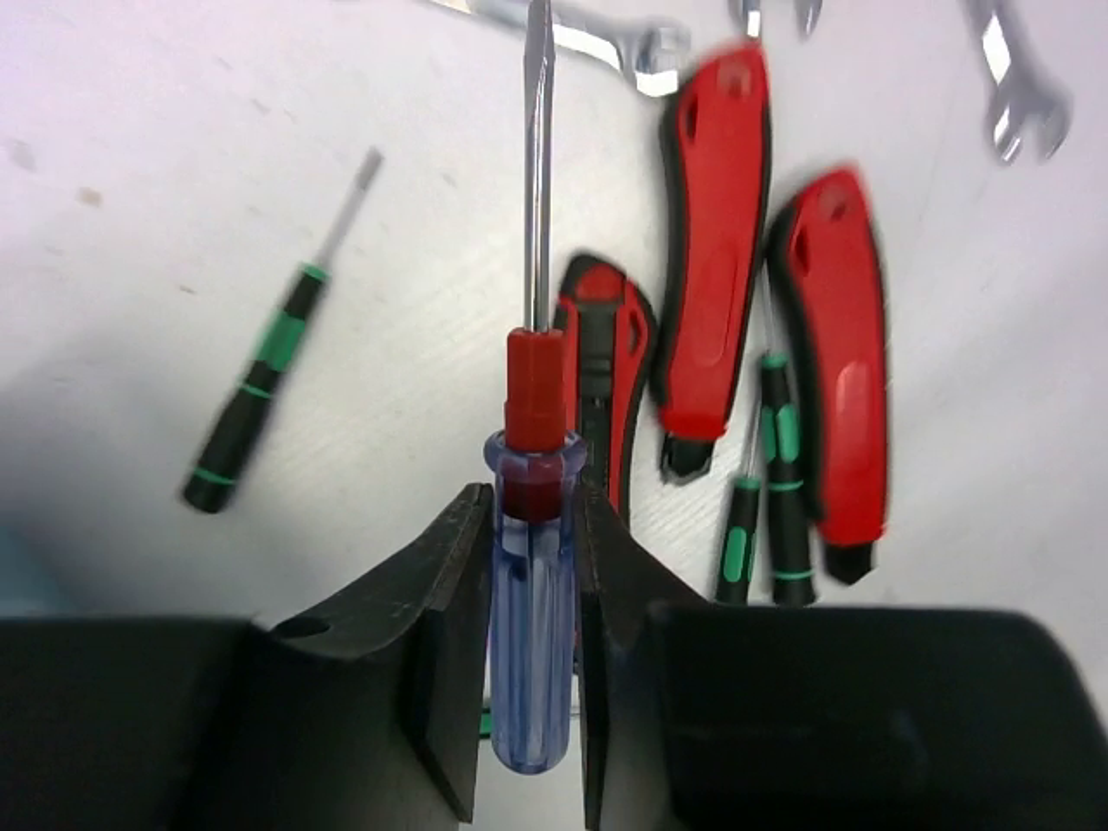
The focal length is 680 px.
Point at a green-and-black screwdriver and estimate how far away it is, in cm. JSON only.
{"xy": [790, 558], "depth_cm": 25.5}
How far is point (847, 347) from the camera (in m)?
0.242
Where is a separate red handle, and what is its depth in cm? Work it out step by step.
Position in the image: (717, 120)
Edges: (705, 442), (719, 56)
Size in the image = sqrt((719 - 705)^2 + (442 - 56)^2) = 386 px
Real size ≈ 13.4 cm
Depth = focal length * real size / size in the image = 680 * 13.4 / 386 = 23.6 cm
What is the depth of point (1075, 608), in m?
0.278
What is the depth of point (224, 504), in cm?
25.4
